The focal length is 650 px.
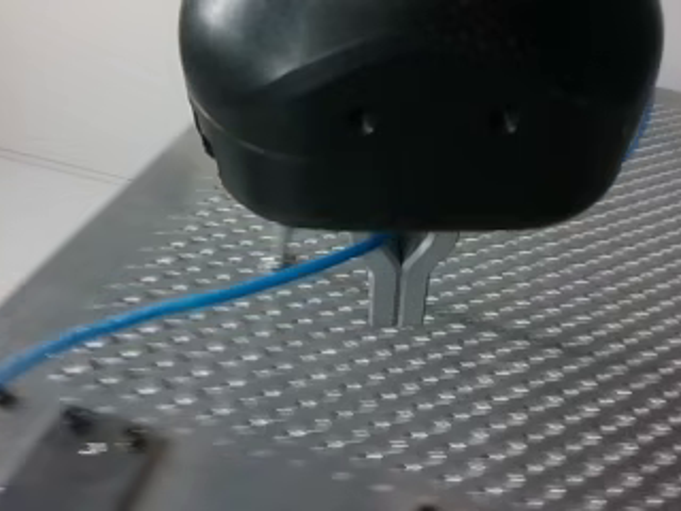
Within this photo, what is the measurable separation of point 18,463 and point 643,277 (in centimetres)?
41.7

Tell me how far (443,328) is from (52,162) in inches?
62.65

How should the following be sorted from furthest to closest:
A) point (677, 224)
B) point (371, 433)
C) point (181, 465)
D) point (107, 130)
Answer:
1. point (107, 130)
2. point (677, 224)
3. point (371, 433)
4. point (181, 465)

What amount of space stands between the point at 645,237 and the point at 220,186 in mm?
339

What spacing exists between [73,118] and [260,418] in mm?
1506

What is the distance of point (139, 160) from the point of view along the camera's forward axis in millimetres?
1655

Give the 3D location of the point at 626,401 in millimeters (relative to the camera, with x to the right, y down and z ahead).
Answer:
(165, 84, 371)

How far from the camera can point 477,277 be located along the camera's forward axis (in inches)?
17.58

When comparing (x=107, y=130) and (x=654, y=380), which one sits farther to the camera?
(x=107, y=130)

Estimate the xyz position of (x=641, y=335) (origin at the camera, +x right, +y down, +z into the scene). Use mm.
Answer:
(196, 52, 420)

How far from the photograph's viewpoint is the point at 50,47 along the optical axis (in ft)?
5.022

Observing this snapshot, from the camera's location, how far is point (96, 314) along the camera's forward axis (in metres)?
0.370

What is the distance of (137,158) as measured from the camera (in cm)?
165.6

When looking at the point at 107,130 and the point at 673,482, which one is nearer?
the point at 673,482

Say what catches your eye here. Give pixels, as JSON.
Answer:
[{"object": "blue cable", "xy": [156, 311]}]

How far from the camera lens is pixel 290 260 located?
0.432 metres

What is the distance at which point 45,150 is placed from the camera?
1.707 meters

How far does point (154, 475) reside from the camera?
29.2 cm
